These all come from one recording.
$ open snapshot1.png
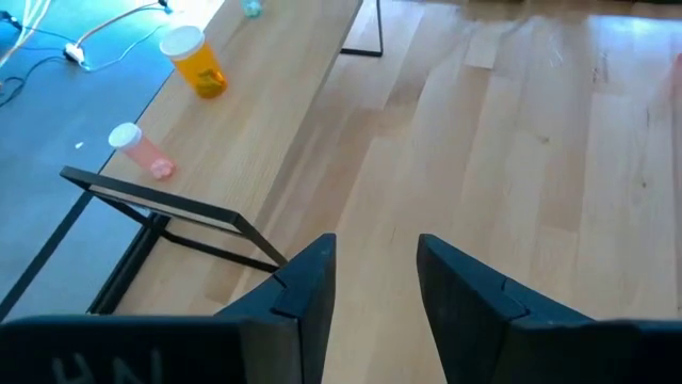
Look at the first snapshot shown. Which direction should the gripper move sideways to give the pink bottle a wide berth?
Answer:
right
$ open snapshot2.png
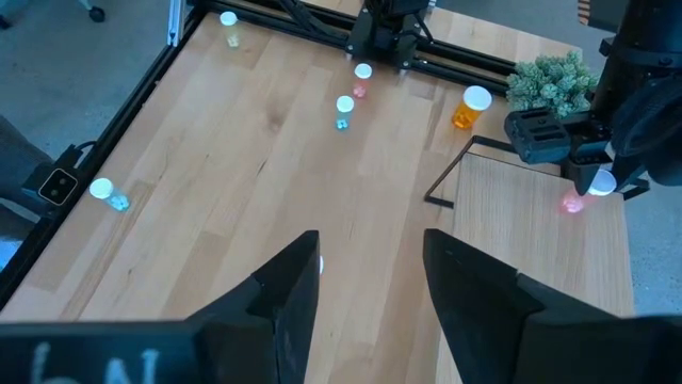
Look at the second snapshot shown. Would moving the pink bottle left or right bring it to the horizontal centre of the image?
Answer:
left
